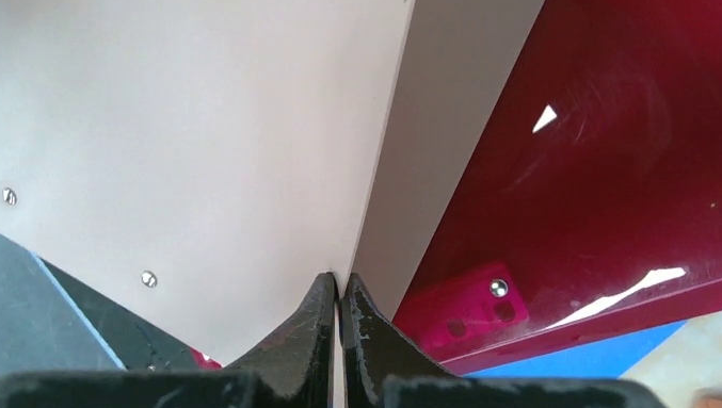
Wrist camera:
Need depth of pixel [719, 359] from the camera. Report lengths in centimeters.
18.7
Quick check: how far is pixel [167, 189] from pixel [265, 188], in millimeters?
48
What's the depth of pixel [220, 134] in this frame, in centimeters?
16.7
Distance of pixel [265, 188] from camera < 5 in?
no
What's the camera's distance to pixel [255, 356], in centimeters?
8.1
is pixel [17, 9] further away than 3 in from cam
yes
